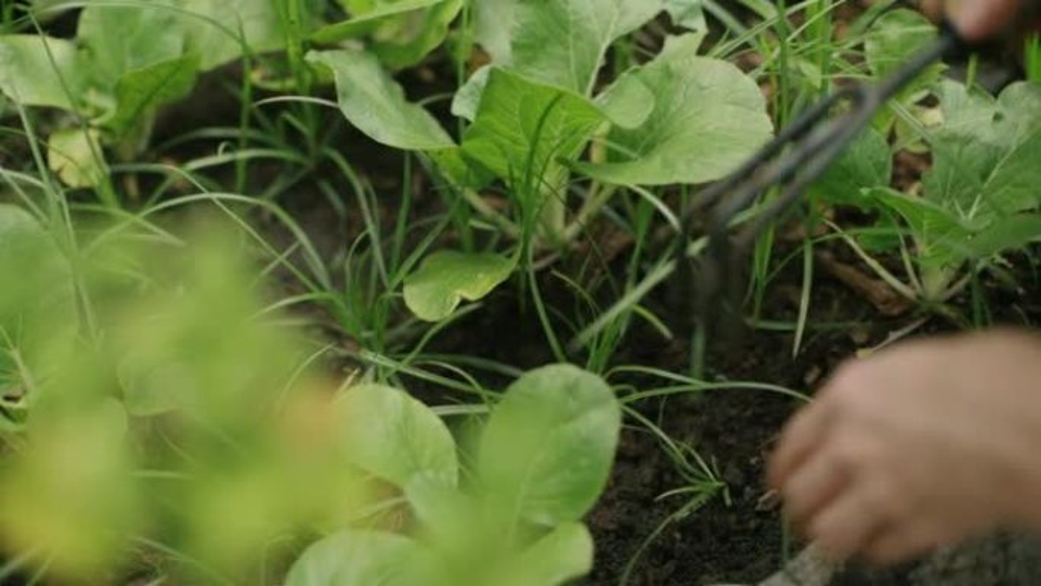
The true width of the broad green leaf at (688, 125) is 66 mm.
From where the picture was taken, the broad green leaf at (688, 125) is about 1121 mm away.
